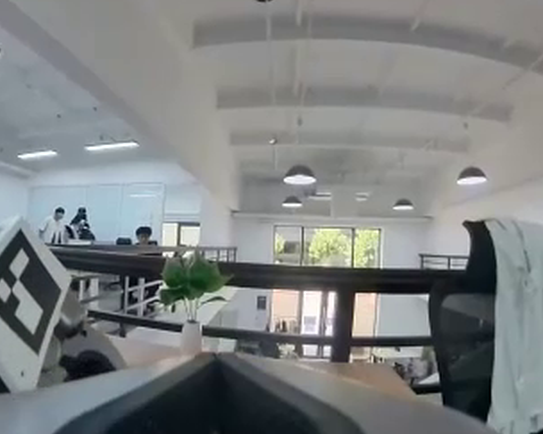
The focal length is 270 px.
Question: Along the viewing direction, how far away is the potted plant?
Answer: 0.53 m

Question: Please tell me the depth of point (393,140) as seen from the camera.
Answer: 5.36 m

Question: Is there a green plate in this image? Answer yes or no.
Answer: no

